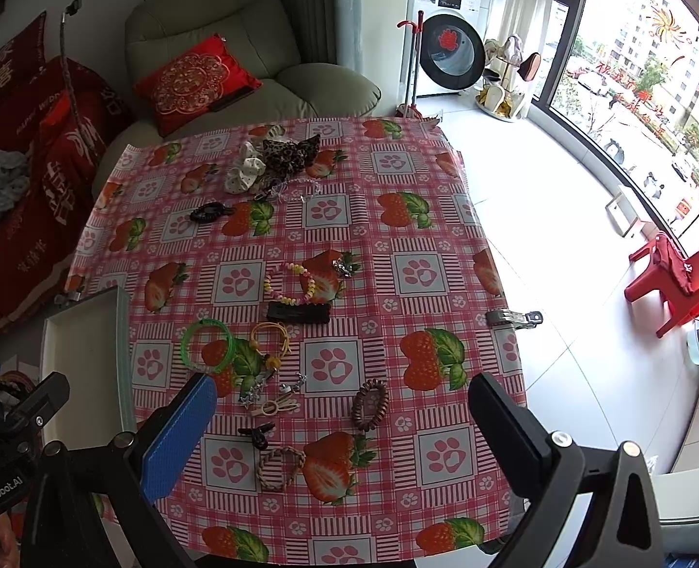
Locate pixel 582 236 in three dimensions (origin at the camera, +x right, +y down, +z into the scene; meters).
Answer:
(1.257, -0.262, 1.229)

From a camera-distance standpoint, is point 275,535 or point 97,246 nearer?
point 275,535

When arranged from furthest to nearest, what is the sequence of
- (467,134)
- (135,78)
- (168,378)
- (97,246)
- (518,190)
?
(467,134) > (518,190) > (135,78) > (97,246) > (168,378)

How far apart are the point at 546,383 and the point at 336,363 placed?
963mm

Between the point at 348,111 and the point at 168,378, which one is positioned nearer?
the point at 168,378

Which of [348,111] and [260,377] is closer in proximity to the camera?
[260,377]

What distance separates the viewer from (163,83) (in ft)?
2.555

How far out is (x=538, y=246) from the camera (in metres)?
1.183

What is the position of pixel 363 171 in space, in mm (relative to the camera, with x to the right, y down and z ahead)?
(26, -203, 514)

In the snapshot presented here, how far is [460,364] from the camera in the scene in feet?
1.147

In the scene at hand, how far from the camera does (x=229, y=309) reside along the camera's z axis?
14.99 inches

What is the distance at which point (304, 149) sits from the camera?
19.87 inches

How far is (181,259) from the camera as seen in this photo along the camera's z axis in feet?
1.376

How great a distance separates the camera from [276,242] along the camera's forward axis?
1.429ft

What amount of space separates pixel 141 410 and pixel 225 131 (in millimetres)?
608

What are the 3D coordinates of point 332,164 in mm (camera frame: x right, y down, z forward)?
(-30, -222, 523)

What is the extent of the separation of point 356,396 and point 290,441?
0.093 m

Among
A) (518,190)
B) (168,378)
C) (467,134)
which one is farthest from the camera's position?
(467,134)

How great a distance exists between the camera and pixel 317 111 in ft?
2.567

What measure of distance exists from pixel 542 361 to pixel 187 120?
1.563m

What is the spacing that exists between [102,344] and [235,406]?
25.4cm

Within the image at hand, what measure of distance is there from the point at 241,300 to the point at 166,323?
0.121 metres

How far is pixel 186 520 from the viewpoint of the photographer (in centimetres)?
23.9
